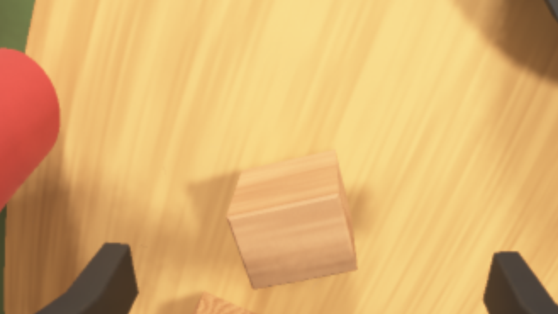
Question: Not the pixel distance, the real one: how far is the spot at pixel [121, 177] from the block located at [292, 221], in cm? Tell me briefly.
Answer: Estimated: 8.0 cm.

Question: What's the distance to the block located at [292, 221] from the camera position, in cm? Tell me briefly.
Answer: Estimated at 15.5 cm.

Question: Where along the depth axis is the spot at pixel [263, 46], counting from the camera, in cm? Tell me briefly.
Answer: I'd estimate 17.5 cm.

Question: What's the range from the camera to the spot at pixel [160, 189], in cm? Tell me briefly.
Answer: Looks like 19.8 cm.

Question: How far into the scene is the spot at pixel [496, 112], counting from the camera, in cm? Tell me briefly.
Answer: 17.7 cm from the camera.

